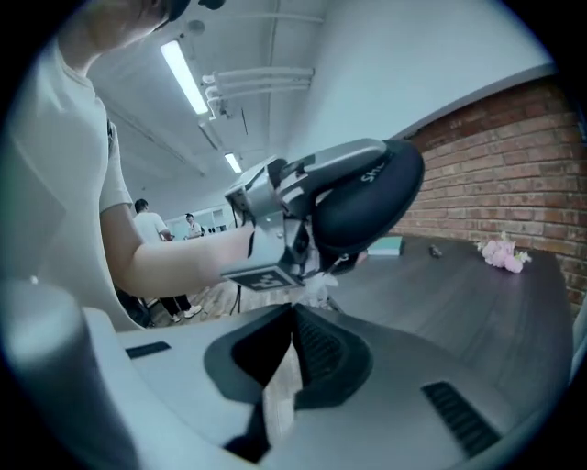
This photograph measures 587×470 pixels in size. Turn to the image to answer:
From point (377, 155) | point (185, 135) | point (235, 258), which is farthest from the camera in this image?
point (185, 135)

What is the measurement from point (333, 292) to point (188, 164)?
4.854 m

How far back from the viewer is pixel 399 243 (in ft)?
2.118

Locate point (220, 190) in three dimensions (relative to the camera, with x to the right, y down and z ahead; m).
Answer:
(-2.565, -1.534, 4.260)

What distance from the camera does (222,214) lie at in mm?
4320

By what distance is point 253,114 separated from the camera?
210.6cm

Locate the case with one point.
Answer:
[368,207]

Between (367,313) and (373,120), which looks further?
(373,120)

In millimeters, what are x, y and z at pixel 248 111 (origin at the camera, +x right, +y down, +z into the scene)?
(-889, -2325, 1996)

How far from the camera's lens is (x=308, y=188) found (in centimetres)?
12.4

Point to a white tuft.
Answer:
[320, 285]

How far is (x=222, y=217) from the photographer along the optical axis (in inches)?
170.30

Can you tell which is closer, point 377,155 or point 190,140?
point 377,155

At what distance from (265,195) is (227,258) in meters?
0.095

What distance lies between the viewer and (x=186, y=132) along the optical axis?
202.7cm

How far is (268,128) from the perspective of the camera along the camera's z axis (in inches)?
100.26

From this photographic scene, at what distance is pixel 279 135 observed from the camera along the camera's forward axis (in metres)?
2.873

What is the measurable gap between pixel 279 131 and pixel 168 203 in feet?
14.232

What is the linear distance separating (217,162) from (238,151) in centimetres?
127.7
